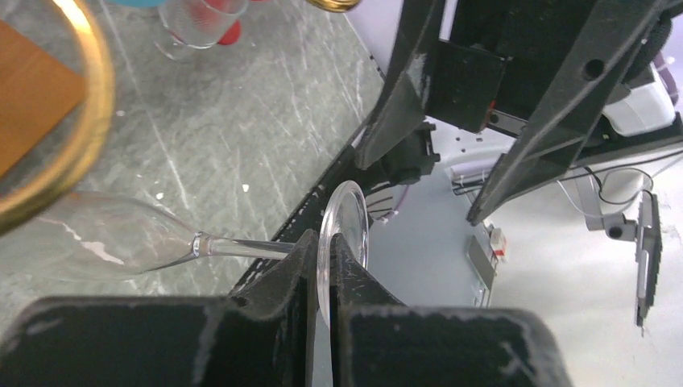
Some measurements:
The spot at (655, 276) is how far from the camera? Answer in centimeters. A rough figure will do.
Around 55 centimeters.
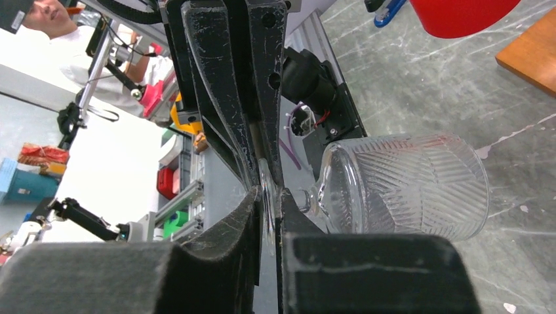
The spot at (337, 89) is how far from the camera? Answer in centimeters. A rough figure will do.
Around 57 centimeters.
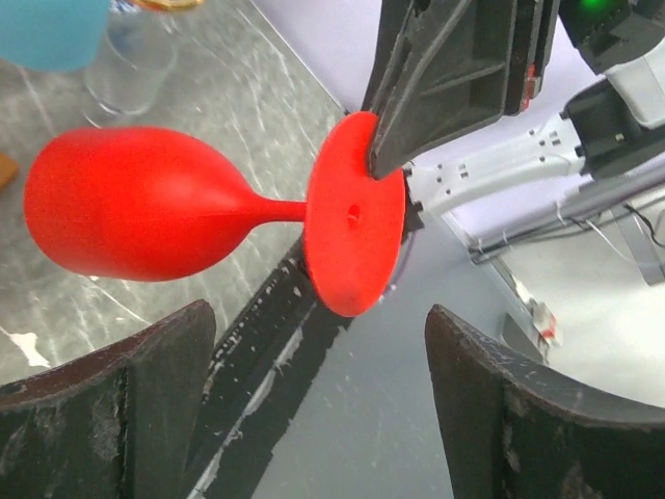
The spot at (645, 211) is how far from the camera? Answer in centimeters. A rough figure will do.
Around 73 centimeters.
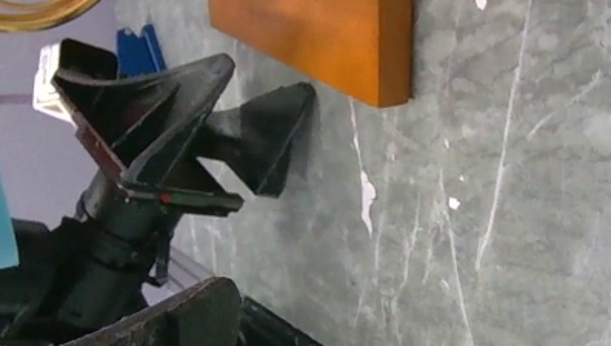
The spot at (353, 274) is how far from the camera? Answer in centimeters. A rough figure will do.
Around 42 centimeters.
